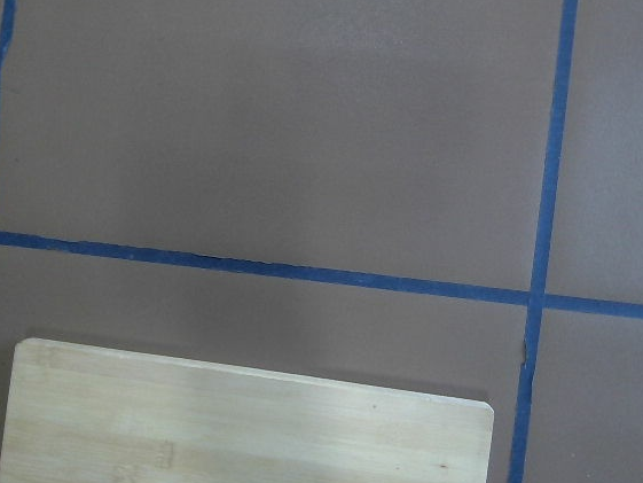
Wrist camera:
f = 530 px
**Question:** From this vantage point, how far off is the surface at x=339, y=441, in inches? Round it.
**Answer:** Looks like 15 in.

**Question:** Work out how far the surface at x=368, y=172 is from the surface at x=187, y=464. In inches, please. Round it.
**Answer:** roughly 9 in

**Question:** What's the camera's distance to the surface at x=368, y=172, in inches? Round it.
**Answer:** Looks like 15 in.

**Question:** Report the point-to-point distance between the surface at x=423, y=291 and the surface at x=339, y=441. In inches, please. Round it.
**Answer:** My estimate is 5 in.

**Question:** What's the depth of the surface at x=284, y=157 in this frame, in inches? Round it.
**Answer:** 15 in from the camera.

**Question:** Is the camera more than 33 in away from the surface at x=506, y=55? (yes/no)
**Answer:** No.

